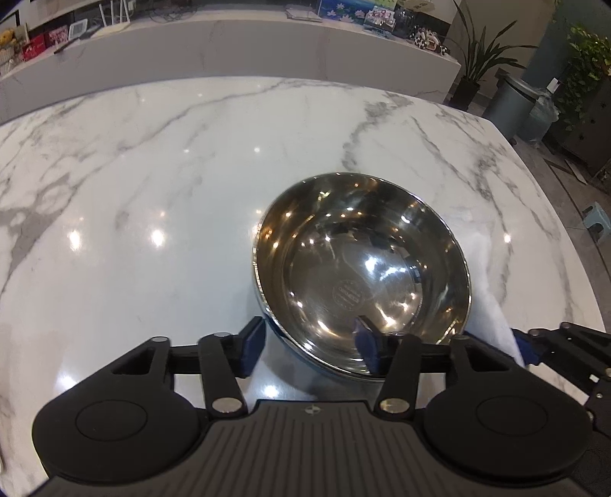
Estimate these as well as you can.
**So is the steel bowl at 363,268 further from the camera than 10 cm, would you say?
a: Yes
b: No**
a

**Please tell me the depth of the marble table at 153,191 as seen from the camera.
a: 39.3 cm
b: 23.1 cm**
b

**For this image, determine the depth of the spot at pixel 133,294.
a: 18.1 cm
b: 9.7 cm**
a

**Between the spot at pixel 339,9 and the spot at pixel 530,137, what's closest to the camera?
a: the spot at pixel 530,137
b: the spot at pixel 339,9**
b

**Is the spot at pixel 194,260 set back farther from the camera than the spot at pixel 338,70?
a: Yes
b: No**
b

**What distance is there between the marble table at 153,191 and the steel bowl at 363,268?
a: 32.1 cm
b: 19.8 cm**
b

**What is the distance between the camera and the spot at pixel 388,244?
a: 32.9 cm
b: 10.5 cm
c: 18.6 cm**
c

